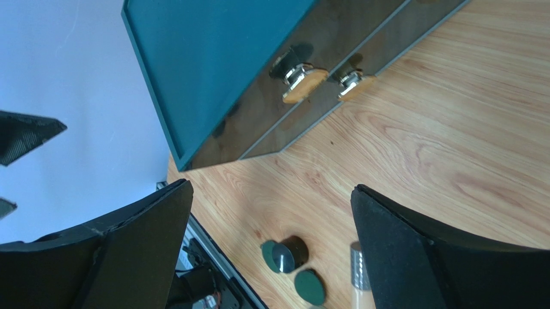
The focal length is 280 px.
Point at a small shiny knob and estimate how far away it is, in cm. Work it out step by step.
Pixel: (304, 77)
Edge pixels: (283, 96), (315, 68)
Span in pixels = √((315 − 283)² + (96 − 68)²) = 43 px
Actual span ≈ 3.1 cm
Depth = focal length × actual span / span in pixels = 280 × 3.1 / 43 = 20.2 cm
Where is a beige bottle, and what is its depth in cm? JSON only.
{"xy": [362, 293], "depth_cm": 30.9}
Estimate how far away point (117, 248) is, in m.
0.080
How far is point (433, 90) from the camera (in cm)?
25.6
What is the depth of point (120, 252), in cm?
8.1
